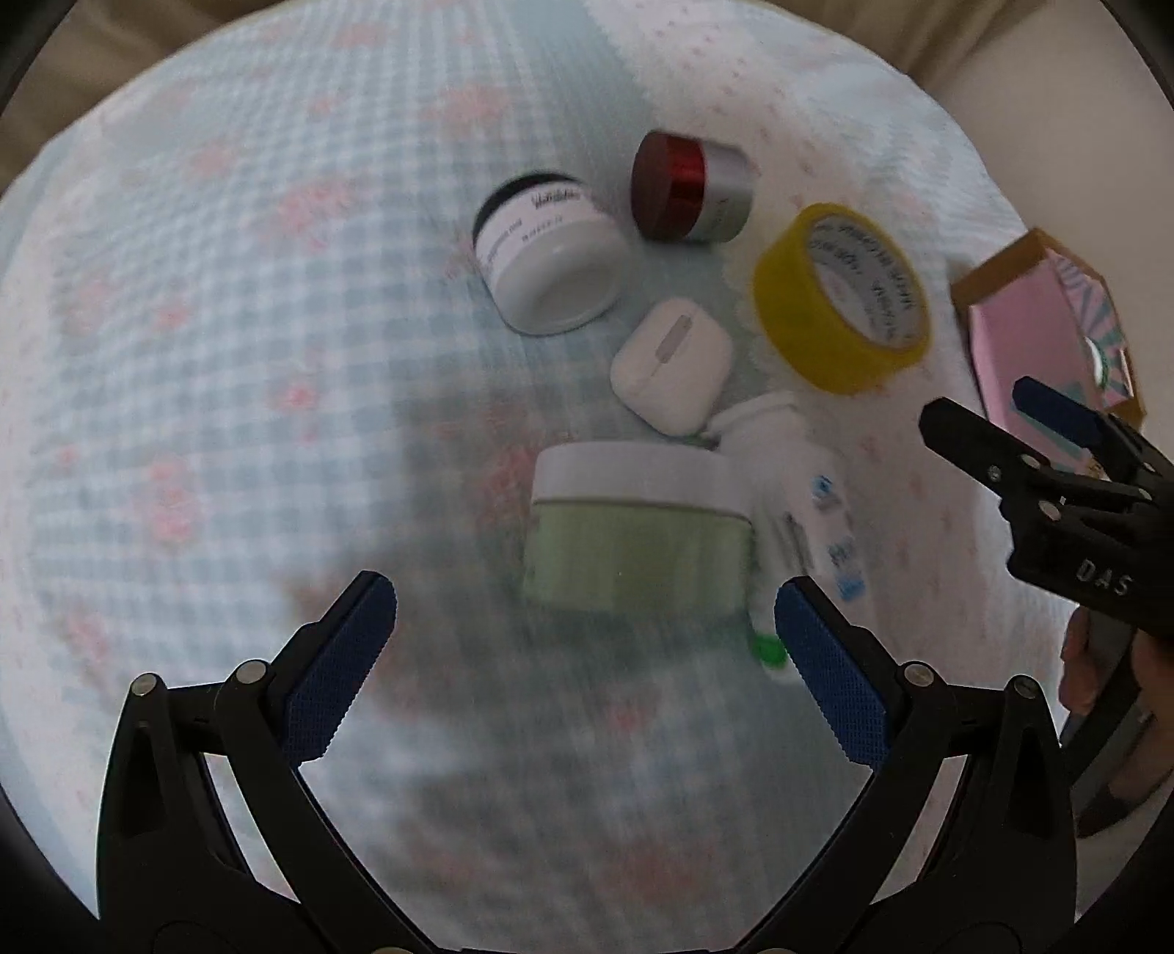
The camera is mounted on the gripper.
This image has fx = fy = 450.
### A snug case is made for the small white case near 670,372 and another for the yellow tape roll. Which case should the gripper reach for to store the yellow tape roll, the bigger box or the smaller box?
the bigger box

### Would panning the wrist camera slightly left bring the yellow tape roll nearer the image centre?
no

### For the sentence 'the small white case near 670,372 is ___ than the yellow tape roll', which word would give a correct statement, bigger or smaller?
smaller

